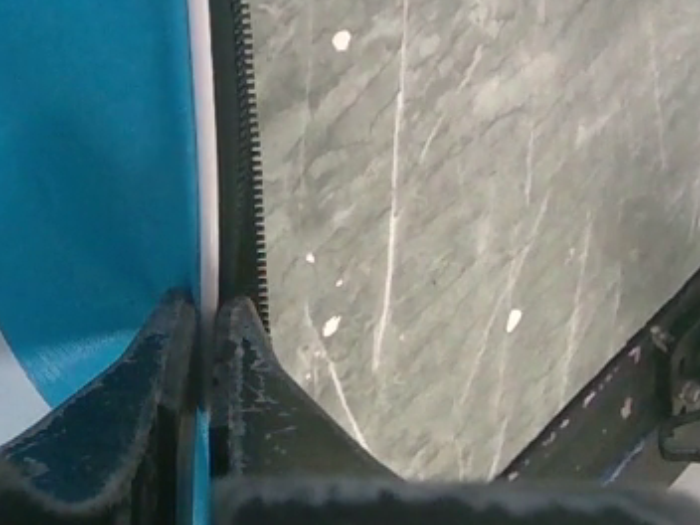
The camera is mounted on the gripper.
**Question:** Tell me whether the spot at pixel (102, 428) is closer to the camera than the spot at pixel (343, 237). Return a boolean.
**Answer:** True

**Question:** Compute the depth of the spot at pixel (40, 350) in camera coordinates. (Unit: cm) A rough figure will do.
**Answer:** 17 cm.

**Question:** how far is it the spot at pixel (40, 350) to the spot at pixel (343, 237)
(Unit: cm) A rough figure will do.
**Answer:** 13 cm.

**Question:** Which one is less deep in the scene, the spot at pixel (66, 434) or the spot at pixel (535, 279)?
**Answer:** The spot at pixel (66, 434).

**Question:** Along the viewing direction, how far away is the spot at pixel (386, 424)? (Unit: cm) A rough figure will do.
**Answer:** 33 cm.

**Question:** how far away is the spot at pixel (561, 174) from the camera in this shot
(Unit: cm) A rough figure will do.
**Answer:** 36 cm.

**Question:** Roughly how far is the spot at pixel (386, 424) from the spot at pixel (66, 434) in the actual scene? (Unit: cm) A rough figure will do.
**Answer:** 26 cm.

